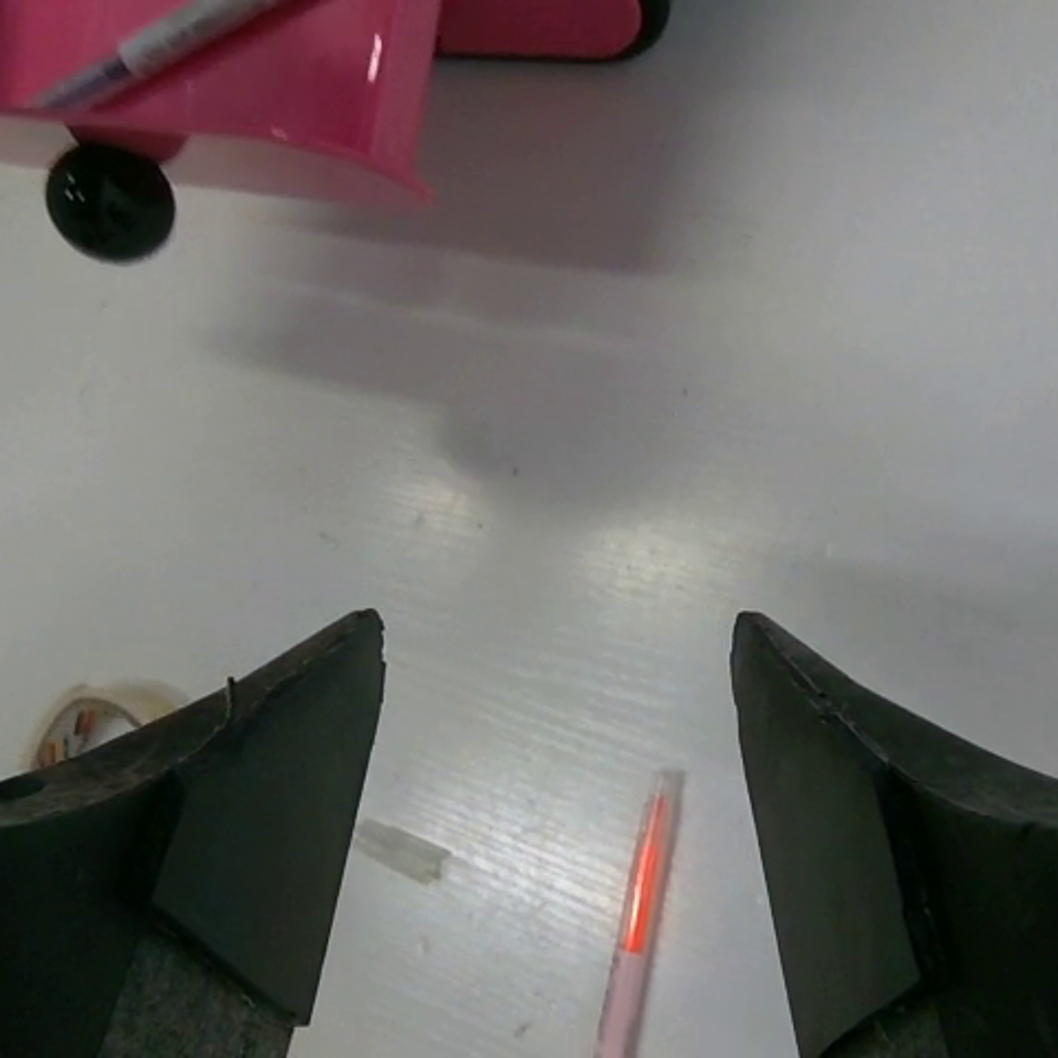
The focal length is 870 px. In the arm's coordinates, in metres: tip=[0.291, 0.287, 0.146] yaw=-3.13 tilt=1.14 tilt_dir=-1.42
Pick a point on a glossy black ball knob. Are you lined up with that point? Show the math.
Glossy black ball knob: at (109, 197)
Spot straight below the gripper: (698, 680)
Gap right in the image ≈ -0.124 m
Gap up in the image ≈ 0.115 m
Image right, in the arm's axes = (cos(yaw), sin(yaw)) = (cos(-3.13), sin(-3.13)) = (-1.000, -0.012)
Image up, in the arm's axes = (-sin(yaw), cos(yaw)) = (0.012, -1.000)
Move = gap right × image right + gap up × image up = -0.124 × (-1.000, -0.012) + 0.115 × (0.012, -1.000) = (0.125, -0.114) m
Target = tip + move = (0.291, 0.287) + (0.125, -0.114) = (0.416, 0.173) m
Distance to move = √(0.125² + (-0.114)²) = 0.169 m
Lined up (within 0.02 m)? 0.169 ≥ 0.02, so no
